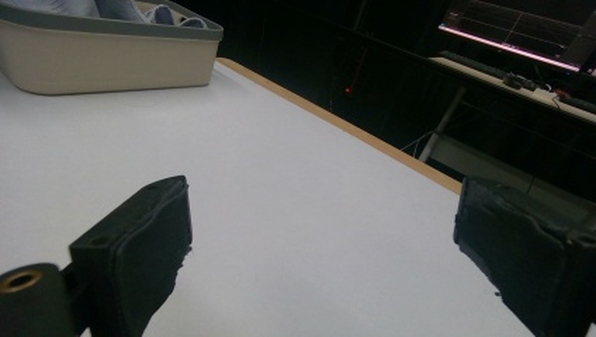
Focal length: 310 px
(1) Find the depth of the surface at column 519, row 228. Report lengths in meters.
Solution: Around 0.068m
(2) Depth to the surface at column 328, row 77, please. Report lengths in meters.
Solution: Around 1.745m
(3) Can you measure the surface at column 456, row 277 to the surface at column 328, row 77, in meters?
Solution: Around 1.596m
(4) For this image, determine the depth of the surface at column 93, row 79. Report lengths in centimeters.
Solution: Around 35.8cm
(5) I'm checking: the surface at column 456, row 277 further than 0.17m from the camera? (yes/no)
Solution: Yes
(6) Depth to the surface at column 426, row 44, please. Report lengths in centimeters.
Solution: Around 147.6cm
